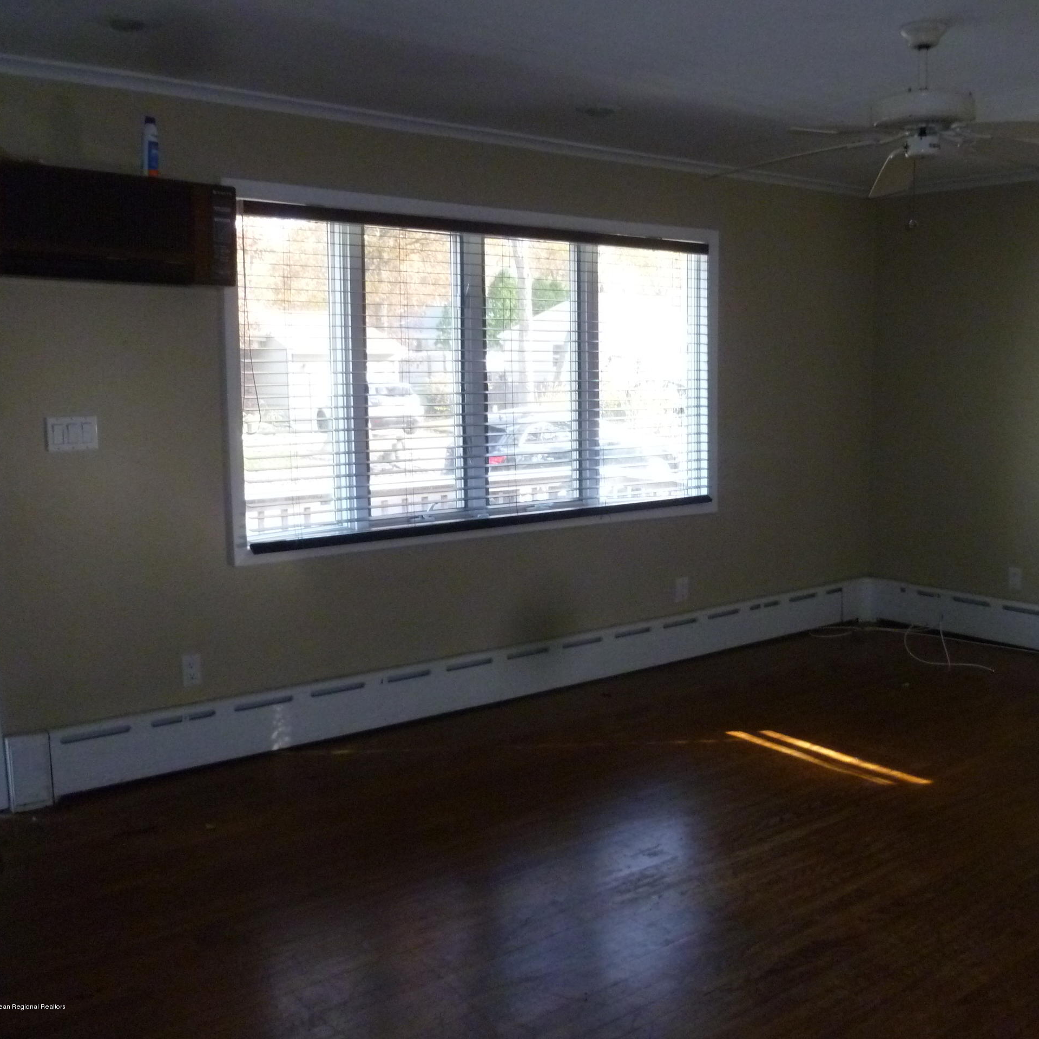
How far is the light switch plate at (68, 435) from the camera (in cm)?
376.4
